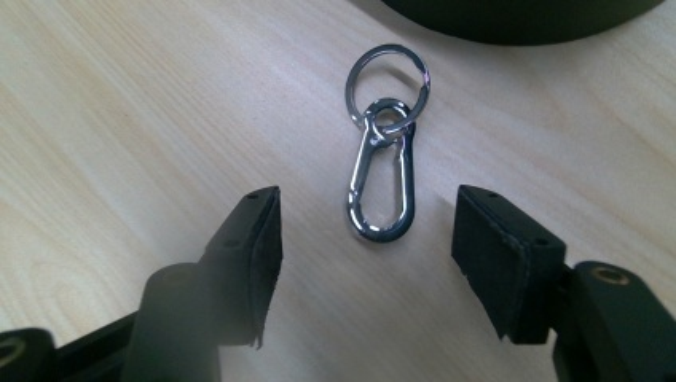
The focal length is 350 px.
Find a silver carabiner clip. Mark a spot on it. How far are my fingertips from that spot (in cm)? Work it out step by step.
Where the fingertips would meet: at (364, 217), depth: about 11.2 cm
Silver carabiner clip: at (377, 140), depth: about 12.1 cm
Forward = object depth - fingertip depth = 12.1 - 11.2 = 0.9 cm
Right of the fingertips: about 0.5 cm
Down from the fingertips: about -2.6 cm
Total distance = sqrt(forward^2 + right^2 + down^2) = sqrt(0.9^2 + 0.5^2 + (-2.6)^2) = 2.8 cm
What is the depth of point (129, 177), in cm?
13.3
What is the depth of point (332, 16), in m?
0.131
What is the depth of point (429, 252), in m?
0.118
